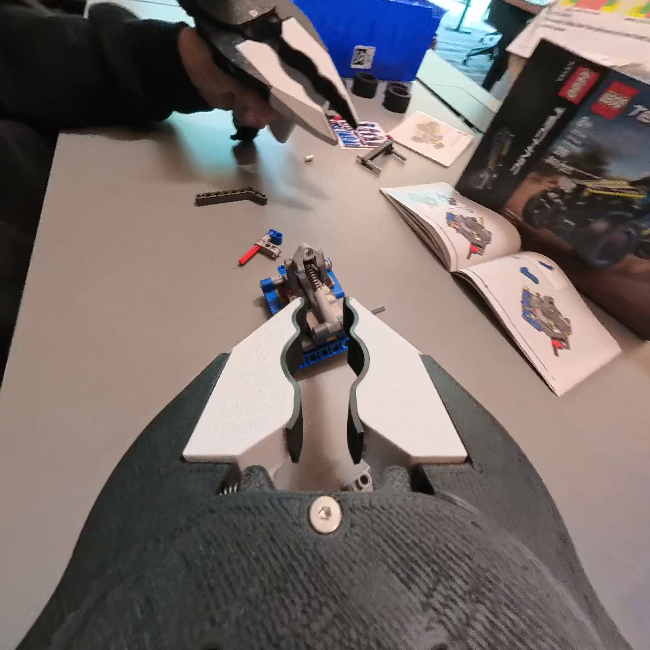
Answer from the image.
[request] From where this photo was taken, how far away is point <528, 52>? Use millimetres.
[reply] 356
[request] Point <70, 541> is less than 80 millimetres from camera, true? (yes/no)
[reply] No.
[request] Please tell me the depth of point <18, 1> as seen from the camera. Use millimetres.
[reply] 252
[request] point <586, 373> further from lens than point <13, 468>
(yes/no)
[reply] Yes.
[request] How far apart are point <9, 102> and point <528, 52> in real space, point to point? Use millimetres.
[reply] 585
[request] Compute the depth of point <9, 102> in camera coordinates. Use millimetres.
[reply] 250
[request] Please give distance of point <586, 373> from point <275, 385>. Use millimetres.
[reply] 277
